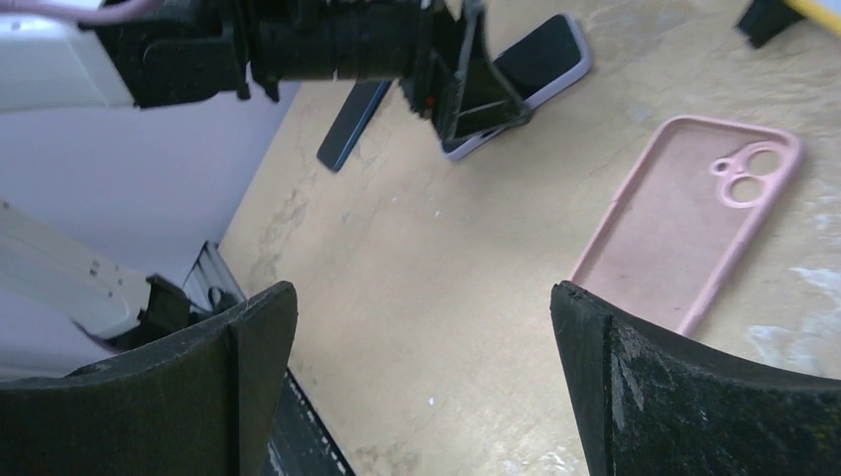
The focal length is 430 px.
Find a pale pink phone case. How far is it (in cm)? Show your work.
Position in the image: (678, 228)
Edges: (630, 175), (744, 247)
Size in the image = √((744 − 630)² + (247 − 175)²) = 135 px
Real size ≈ 7.8 cm
Depth = focal length × real size ÷ size in the image = 430 × 7.8 ÷ 135 = 24.8 cm
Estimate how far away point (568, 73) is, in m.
0.337
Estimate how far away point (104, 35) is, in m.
0.246
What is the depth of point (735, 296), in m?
0.224
